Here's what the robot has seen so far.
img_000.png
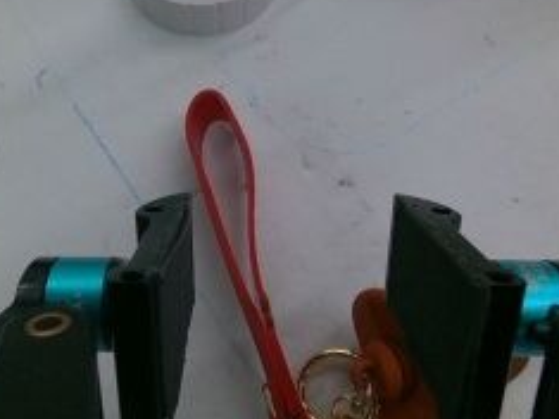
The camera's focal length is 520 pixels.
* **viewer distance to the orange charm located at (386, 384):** 12.9 cm
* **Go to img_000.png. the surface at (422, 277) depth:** 9.3 cm
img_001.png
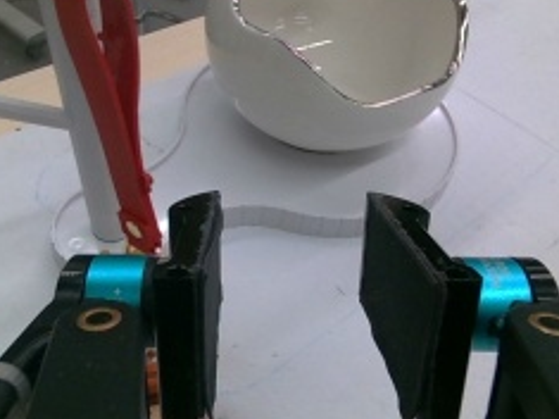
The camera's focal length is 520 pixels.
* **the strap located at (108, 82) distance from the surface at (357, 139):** 14.4 cm
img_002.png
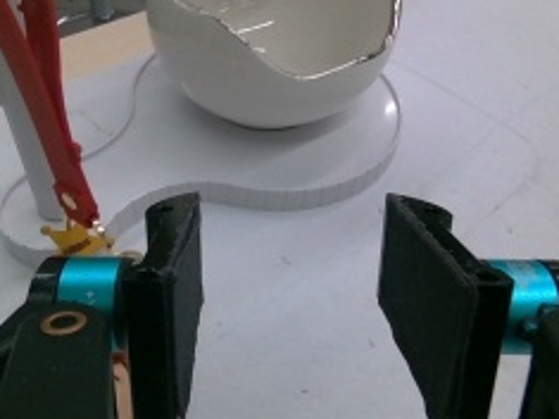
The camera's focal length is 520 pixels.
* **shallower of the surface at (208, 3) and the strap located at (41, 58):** the strap located at (41, 58)
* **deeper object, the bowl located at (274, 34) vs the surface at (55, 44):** the bowl located at (274, 34)
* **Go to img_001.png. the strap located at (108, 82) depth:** 15.0 cm
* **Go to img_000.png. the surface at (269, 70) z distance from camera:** 18.9 cm
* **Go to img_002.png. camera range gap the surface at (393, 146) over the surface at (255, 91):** 5.3 cm
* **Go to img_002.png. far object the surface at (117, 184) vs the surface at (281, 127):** the surface at (281, 127)
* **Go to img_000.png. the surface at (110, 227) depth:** 16.2 cm
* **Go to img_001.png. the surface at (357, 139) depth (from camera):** 26.2 cm
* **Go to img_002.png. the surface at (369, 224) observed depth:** 27.9 cm
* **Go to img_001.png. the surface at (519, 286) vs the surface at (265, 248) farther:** the surface at (265, 248)
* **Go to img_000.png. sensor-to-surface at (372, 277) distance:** 16.3 cm
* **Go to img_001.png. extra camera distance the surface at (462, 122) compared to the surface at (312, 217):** 8.7 cm
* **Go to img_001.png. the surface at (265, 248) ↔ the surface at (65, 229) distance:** 9.8 cm
